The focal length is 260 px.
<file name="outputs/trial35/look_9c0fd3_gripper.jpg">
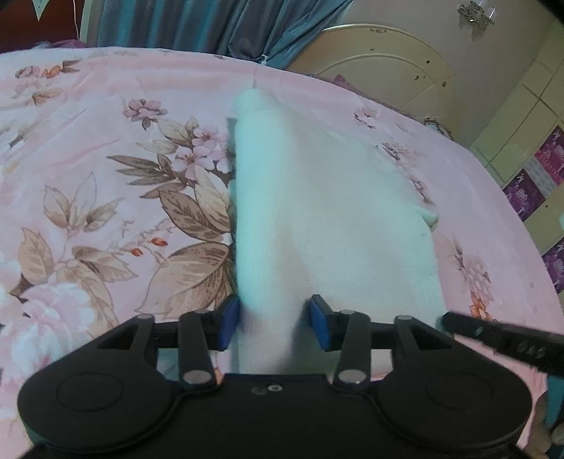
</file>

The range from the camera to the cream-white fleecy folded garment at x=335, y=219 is 19 cm.
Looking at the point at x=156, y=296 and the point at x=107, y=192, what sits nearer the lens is the point at x=156, y=296.
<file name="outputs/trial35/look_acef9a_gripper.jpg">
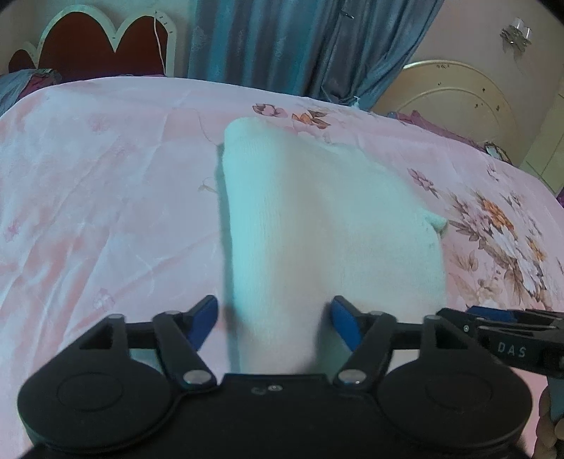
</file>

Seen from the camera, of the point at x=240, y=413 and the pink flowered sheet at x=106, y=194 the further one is the pink flowered sheet at x=106, y=194.
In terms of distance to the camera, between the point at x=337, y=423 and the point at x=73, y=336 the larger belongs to the point at x=73, y=336.
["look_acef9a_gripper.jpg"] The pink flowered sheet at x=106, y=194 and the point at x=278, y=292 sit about 20 cm from each other.
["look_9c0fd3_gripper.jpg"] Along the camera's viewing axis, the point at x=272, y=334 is 14 cm out.
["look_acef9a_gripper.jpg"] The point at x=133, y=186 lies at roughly 24 cm from the camera.
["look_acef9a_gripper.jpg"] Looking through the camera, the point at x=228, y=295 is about 19 cm away.
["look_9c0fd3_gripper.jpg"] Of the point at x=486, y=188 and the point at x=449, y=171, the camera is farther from the point at x=486, y=188.
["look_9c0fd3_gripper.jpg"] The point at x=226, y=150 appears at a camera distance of 24 cm.
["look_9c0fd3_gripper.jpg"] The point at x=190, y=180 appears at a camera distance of 20 cm.
